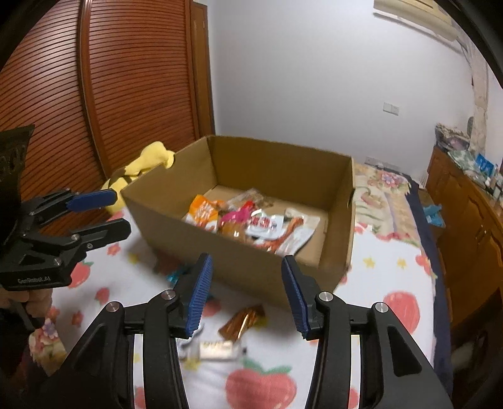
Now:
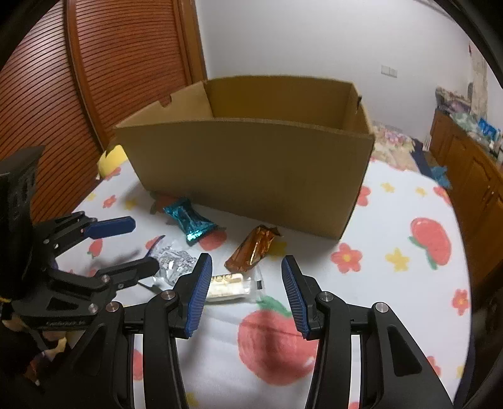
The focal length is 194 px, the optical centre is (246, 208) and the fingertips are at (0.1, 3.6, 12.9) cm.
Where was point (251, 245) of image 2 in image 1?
[240, 321]
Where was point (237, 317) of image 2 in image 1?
[226, 372]
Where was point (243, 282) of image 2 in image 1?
[232, 348]
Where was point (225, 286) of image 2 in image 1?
[217, 349]
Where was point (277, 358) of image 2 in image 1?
[256, 402]
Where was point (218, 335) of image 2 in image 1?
[209, 383]
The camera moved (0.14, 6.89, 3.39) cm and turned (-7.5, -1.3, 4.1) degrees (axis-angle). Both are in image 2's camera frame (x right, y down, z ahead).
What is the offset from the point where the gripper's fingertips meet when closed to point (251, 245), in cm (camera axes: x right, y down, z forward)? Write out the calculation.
In image 1: (240, 321)
Lens distortion: too large to triangulate
Estimated depth ≈ 17.9 cm
Right of the camera = (x - centre x) · depth / focal length = (251 - 246) · 17.9 / 194 = 0.5 cm
Down from the camera = (y - centre y) · depth / focal length = (245 - 208) · 17.9 / 194 = 3.4 cm
Offset = (right, down, depth) - fingertips = (0.5, 3.4, 17.9) - (0.1, 3.6, 12.9) = (0.4, -0.2, 5.0) cm
Would closing now pinch that exact spot? no
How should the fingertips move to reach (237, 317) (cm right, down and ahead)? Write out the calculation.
In image 1: (226, 372)
Lens distortion: too large to triangulate
Estimated depth ≈ 14.9 cm
Right of the camera ≈ -0.7 cm
Down from the camera ≈ 9.4 cm
Offset = (right, down, depth) - fingertips = (-0.7, 9.4, 14.9) - (0.1, 3.6, 12.9) = (-0.8, 5.8, 2.0) cm
Would closing now pinch that exact spot? no
